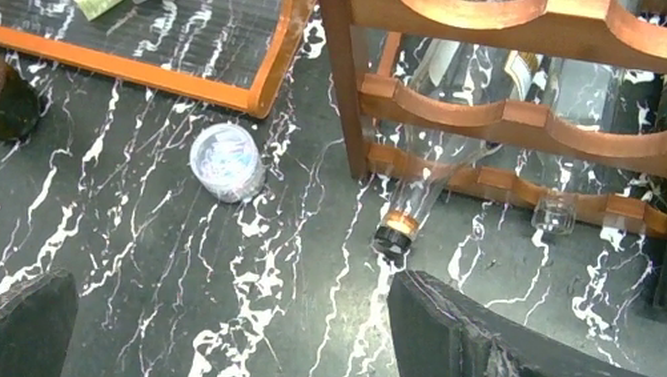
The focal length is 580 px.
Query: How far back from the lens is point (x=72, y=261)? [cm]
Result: 53.3
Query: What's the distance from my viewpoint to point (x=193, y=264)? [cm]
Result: 52.2
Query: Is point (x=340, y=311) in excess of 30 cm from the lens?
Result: Yes.
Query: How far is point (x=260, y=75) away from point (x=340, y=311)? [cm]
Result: 22.5
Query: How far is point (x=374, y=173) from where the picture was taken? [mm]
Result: 535
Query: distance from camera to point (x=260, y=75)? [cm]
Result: 53.4
